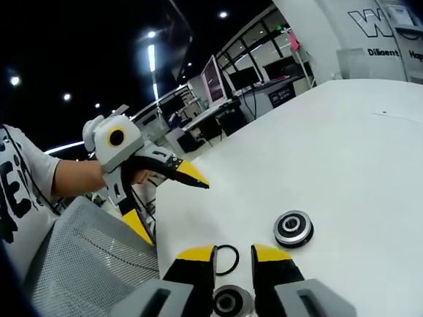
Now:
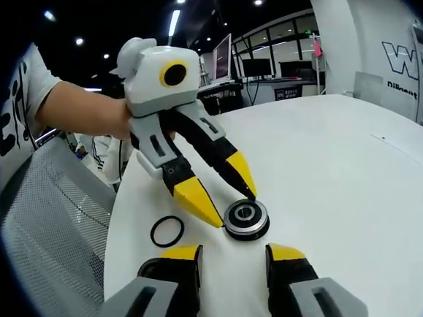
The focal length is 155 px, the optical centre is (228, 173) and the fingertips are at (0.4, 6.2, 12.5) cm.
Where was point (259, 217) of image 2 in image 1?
[304, 225]
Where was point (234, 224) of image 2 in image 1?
[283, 236]
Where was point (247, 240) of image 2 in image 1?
[297, 247]
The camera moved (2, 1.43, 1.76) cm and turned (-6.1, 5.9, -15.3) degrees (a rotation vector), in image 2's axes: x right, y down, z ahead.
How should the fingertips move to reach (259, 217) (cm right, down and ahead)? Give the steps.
In image 1: (304, 225)
Lens distortion: too large to triangulate
Depth: about 13.7 cm
Right of the camera: about 2.9 cm
Down from the camera: about 4.1 cm
From the fingertips = (right, down, depth) - fingertips = (2.9, 4.1, 13.7) - (0.4, 6.2, 12.5) = (2.5, -2.1, 1.2) cm
Between the fingers? no
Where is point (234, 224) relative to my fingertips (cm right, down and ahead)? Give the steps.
In image 1: (283, 236)
Lens distortion: too large to triangulate
Depth: about 13.7 cm
Right of the camera: about 0.5 cm
Down from the camera: about 4.7 cm
From the fingertips = (right, down, depth) - fingertips = (0.5, 4.7, 13.7) - (0.4, 6.2, 12.5) = (0.1, -1.5, 1.2) cm
Between the fingers? maybe
